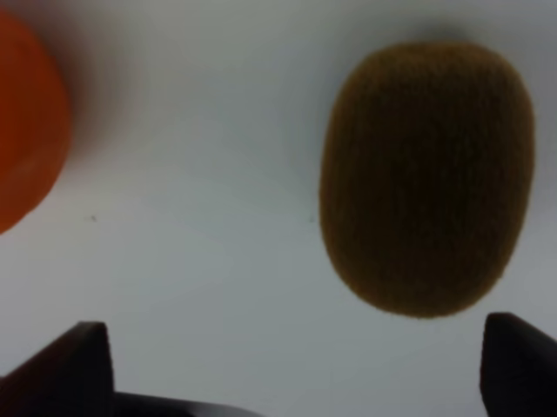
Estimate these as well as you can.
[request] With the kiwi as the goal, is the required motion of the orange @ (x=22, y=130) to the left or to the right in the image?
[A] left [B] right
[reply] B
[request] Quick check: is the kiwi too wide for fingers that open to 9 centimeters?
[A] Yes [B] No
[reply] B
